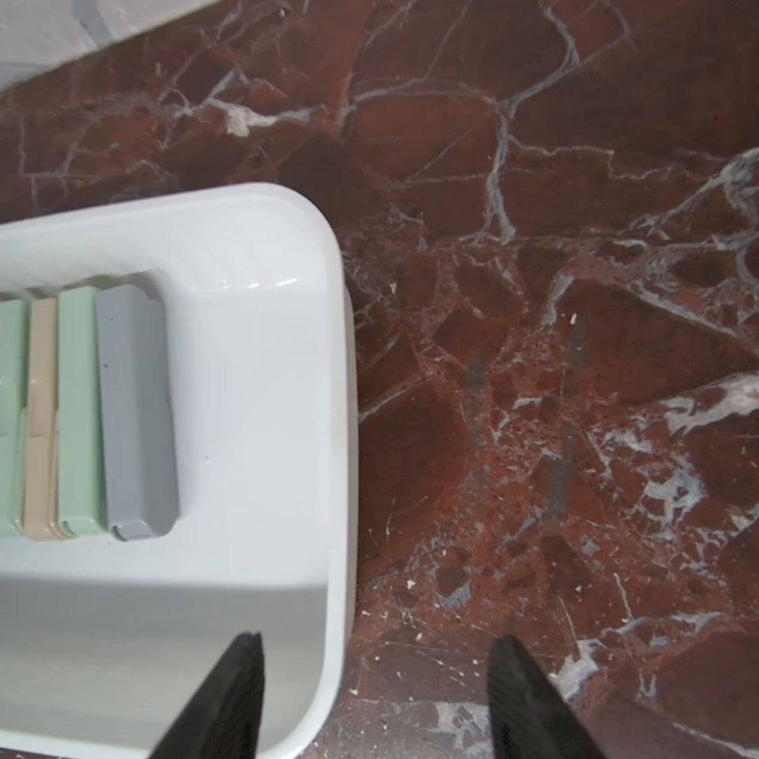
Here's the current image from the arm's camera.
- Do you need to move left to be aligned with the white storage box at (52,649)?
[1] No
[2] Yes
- 2
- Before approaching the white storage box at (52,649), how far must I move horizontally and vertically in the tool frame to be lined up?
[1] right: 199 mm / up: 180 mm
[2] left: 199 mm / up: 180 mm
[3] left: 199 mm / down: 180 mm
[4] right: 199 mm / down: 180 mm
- 3
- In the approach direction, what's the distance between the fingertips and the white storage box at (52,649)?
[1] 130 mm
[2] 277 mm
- 1
